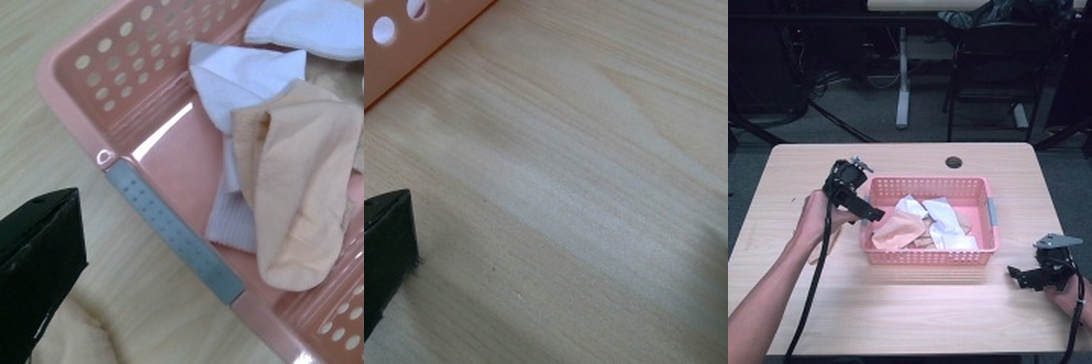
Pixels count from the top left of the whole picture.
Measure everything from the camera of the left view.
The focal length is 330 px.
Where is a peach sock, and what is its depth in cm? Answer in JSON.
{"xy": [302, 182], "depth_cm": 18.6}
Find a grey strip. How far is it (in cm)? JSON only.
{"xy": [172, 231], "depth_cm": 14.2}
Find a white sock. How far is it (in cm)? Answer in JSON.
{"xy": [349, 37], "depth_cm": 23.5}
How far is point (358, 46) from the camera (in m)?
0.232
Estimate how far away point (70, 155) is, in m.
0.235
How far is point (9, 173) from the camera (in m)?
0.231
